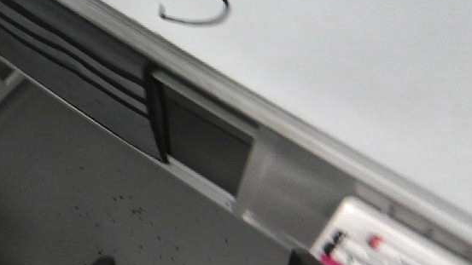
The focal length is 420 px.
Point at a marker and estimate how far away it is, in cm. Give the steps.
Pixel: (444, 263)
Endpoints: (421, 263), (430, 243)
Span in pixels = sqrt((430 - 421)**2 + (263 - 243)**2) = 22 px
Real span ~ 2.1 cm
Distance = focal length * real span / span in pixels = 420 * 2.1 / 22 = 40.1 cm
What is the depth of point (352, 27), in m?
0.248
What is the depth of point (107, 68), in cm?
48.3
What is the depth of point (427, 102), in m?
0.248
